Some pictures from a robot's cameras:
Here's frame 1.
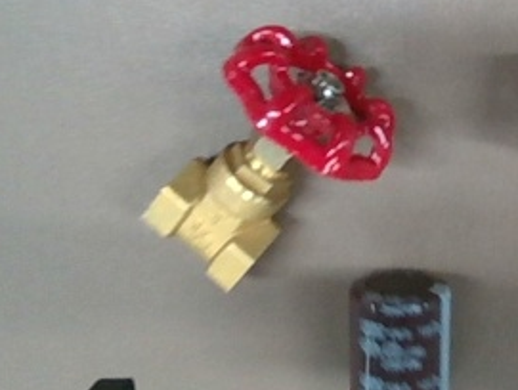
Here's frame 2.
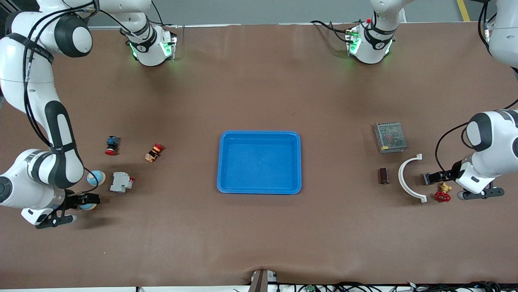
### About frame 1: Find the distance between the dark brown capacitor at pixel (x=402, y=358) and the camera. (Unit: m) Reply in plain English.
The z-distance from the camera to the dark brown capacitor at pixel (x=402, y=358) is 0.205 m.

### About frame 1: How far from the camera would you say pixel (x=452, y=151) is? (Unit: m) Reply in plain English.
The camera's distance to pixel (x=452, y=151) comes out to 0.219 m.

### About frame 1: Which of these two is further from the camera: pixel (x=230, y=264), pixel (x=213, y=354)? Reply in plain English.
Checking pixel (x=230, y=264) against pixel (x=213, y=354), the farther from the camera turns out to be pixel (x=213, y=354).

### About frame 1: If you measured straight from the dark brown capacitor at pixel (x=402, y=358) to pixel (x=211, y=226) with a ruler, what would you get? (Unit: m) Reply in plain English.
The distance separating the dark brown capacitor at pixel (x=402, y=358) and pixel (x=211, y=226) is roughly 0.065 m.

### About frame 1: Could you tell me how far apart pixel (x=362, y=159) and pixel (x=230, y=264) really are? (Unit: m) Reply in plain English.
The vector from pixel (x=362, y=159) to pixel (x=230, y=264) has a length of 0.053 m.

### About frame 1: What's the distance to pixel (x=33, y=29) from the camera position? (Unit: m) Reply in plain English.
Pixel (x=33, y=29) appears at a camera distance of 0.243 m.

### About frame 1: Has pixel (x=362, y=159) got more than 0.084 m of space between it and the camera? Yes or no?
Yes.

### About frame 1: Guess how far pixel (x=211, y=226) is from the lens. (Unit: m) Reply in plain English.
Pixel (x=211, y=226) is at a depth of 0.217 m.

